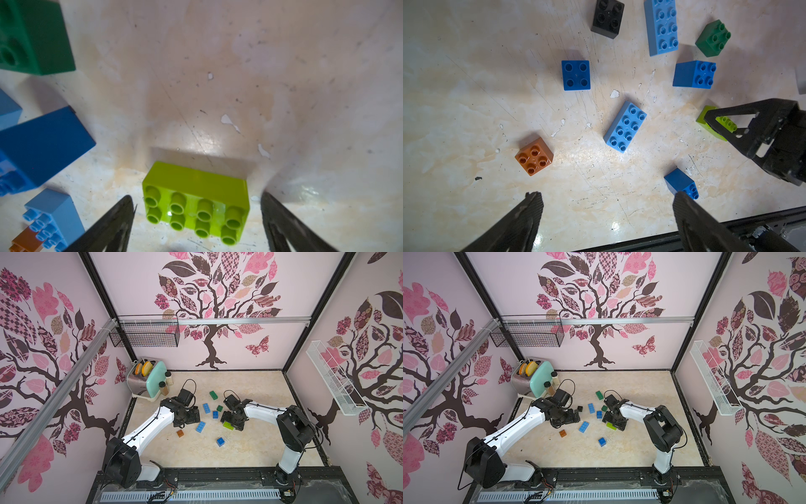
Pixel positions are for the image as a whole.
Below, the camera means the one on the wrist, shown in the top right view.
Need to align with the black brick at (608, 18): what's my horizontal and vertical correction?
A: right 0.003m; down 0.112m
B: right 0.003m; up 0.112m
B: right 0.003m; up 0.112m
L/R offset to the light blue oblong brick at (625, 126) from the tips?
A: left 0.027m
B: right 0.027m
B: right 0.027m
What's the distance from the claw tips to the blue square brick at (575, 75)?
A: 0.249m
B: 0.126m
B: 0.126m
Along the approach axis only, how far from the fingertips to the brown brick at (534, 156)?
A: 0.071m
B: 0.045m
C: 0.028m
A: 0.071m
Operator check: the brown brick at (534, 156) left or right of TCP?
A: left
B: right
A: left
